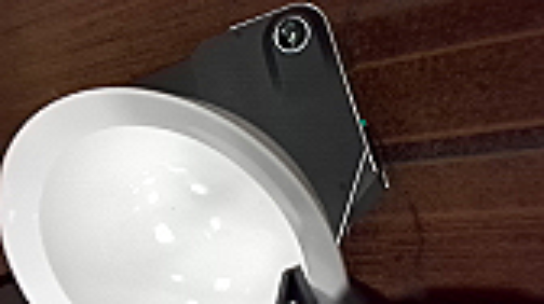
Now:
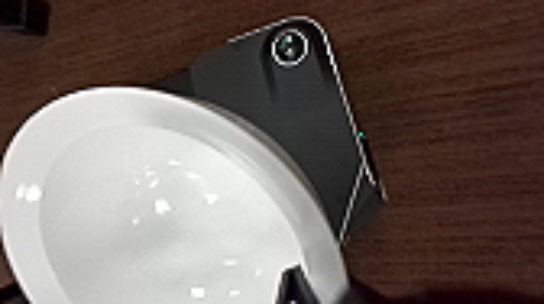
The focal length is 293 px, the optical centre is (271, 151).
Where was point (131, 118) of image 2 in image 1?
moved
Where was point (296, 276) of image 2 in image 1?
on the gripper
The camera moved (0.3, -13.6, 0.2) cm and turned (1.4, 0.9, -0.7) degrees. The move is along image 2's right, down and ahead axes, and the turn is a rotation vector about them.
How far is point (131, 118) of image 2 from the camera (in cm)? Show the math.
In image 1: it moved, so can't triangulate
Depth by eye ~ 14.8 cm
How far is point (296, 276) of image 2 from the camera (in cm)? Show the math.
In image 1: it moves with the camera, so can't triangulate
Depth by eye ~ 13.6 cm
